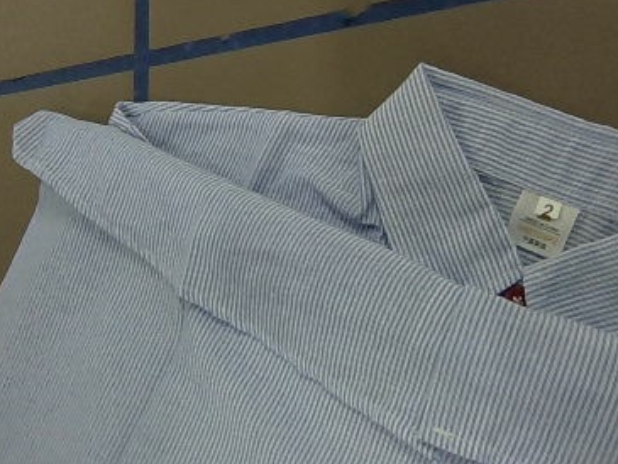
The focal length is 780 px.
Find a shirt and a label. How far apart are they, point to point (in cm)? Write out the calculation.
Shirt: pixel (253, 405), depth ≈ 37.7 cm
Label: pixel (542, 222), depth ≈ 33.0 cm
Offset across the image ≈ 15.2 cm
Depth offset = 37.7 - 33.0 = 4.7 cm
Straight-line distance = √(offset across the image² + depth offset²) = √(15.2² + 4.7²) = 15.9 cm
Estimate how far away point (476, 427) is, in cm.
32.1
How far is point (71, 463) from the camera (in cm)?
41.0
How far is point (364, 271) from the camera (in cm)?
35.3
